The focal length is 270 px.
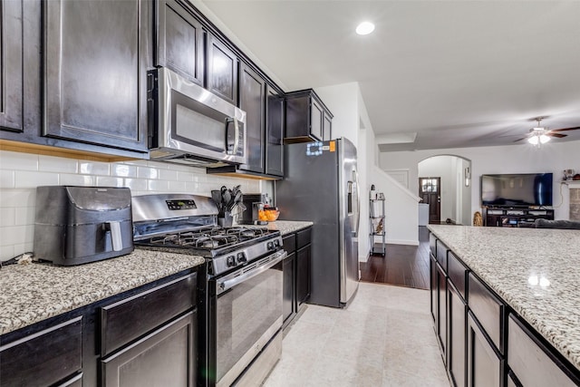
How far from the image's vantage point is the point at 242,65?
220 centimetres

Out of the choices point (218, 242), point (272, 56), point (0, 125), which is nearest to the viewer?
point (0, 125)

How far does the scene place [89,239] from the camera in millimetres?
1137

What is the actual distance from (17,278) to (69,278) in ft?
0.57

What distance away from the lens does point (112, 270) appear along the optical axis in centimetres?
105

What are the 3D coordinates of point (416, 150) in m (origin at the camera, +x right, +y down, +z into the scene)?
(4.03, -1.36, 8.75)

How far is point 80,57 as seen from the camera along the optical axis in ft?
3.69

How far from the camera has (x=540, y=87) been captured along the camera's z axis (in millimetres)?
3818

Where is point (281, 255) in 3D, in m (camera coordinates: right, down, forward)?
(-0.06, 0.44, 1.96)

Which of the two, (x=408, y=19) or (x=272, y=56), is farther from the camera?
(x=272, y=56)

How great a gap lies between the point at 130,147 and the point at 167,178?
1.95 feet

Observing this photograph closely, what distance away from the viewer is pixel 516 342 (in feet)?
2.55

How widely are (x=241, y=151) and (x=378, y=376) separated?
180cm

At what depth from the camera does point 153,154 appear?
1.61 meters

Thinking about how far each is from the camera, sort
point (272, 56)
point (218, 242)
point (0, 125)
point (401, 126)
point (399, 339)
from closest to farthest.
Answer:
point (0, 125), point (218, 242), point (399, 339), point (272, 56), point (401, 126)

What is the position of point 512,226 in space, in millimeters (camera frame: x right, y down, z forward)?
(6049, 887, 7457)

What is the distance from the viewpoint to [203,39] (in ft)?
5.86

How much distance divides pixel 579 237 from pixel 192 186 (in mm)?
2763

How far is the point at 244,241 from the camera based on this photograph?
1.58 m

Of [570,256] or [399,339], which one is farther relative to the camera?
[399,339]

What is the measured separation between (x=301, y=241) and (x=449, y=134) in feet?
19.2

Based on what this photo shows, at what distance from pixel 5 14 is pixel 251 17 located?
71.3 inches

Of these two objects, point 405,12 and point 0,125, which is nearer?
point 0,125
